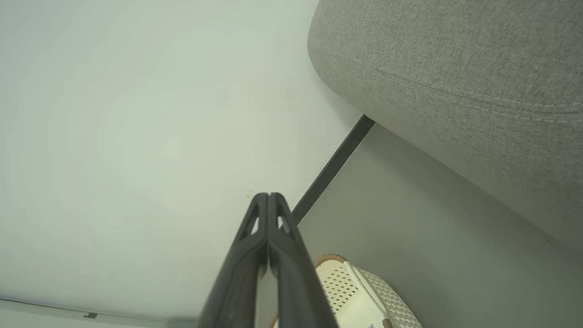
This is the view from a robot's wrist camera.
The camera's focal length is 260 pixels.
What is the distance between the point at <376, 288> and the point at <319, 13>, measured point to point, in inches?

18.5 inches.

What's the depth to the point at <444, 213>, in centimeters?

48.8 centimeters.

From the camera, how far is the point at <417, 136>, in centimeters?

30.6 centimeters.

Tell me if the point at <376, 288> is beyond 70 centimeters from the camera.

No.

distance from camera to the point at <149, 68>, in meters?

0.524 meters.

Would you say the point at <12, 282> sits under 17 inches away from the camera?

No.

